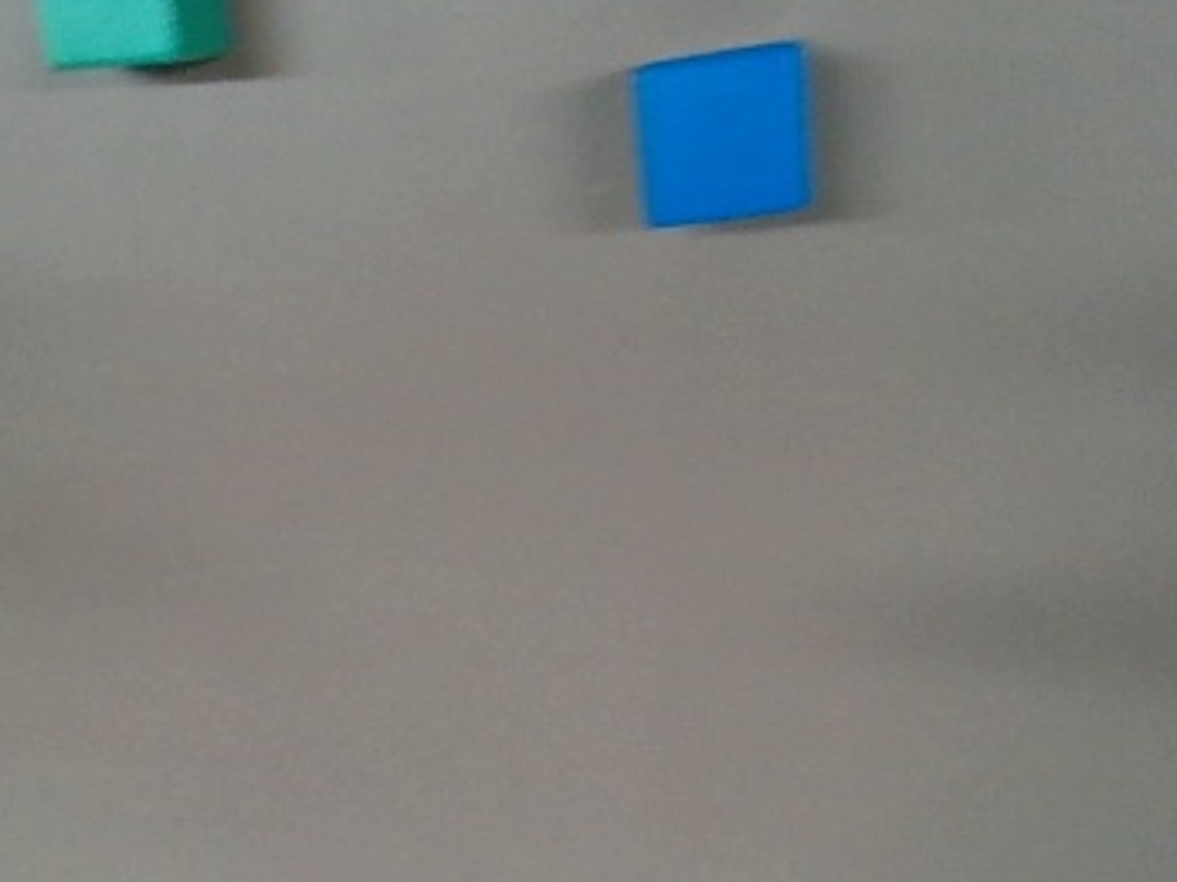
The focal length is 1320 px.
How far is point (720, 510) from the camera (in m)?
0.503
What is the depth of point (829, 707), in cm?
52.4
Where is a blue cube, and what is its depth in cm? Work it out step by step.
Location: (724, 117)
Edge pixels: (638, 142), (810, 127)
Size in the image = √((810 − 638)² + (142 − 127)²) = 173 px
Real size ≈ 5.2 cm
Distance = focal length × real size ÷ size in the image = 1320 × 5.2 ÷ 173 = 39.7 cm
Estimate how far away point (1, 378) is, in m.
0.560
